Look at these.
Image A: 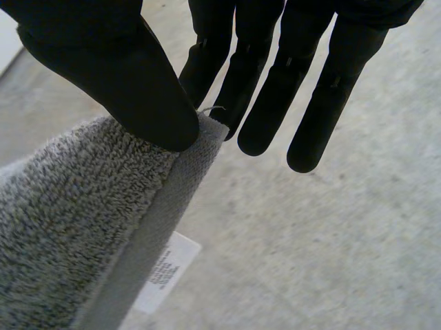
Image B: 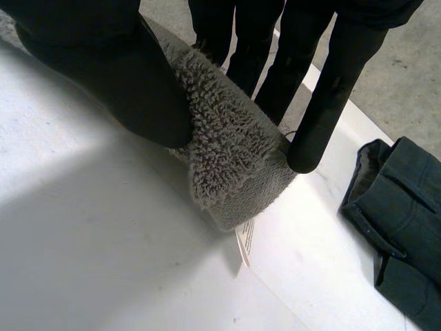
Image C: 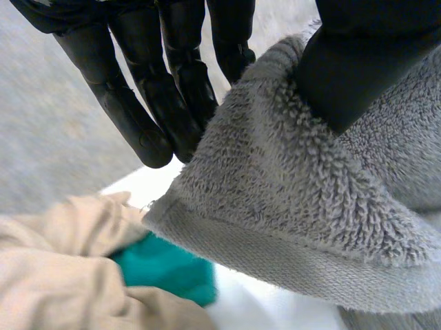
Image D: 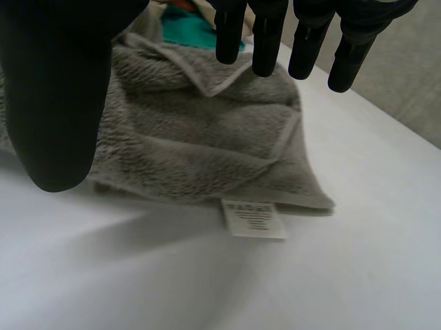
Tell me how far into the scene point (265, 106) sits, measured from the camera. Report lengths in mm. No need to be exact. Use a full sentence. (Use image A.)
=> Relative to the camera, point (265, 106) sits at a depth of 150mm.
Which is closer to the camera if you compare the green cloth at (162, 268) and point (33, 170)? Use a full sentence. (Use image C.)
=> Depth-wise, of the green cloth at (162, 268) and point (33, 170), the nearer is the green cloth at (162, 268).
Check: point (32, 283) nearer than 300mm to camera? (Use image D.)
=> Yes
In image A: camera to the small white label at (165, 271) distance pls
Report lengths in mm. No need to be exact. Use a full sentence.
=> The small white label at (165, 271) lies at roughly 623mm from the camera.
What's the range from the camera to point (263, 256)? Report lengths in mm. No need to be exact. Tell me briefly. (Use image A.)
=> Point (263, 256) appears at a camera distance of 593mm.
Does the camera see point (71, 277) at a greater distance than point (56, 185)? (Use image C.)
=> No
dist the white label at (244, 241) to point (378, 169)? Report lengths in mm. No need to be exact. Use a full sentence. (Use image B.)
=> The Euclidean distance from the white label at (244, 241) to point (378, 169) measures 196mm.
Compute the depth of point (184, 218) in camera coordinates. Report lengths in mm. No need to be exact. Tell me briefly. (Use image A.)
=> The camera sees point (184, 218) at a depth of 637mm.
